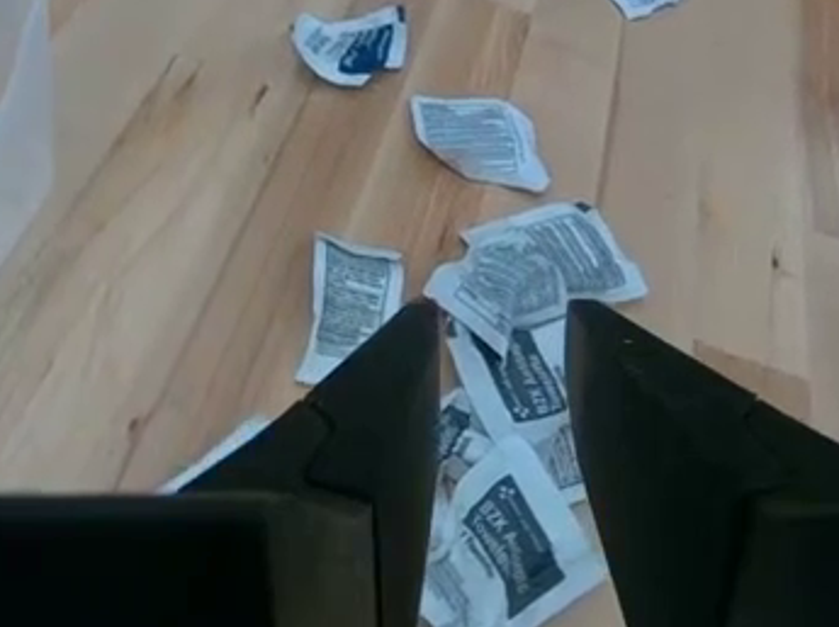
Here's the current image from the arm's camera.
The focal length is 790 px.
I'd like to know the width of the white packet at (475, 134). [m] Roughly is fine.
0.05
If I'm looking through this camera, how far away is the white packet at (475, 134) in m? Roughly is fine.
0.31
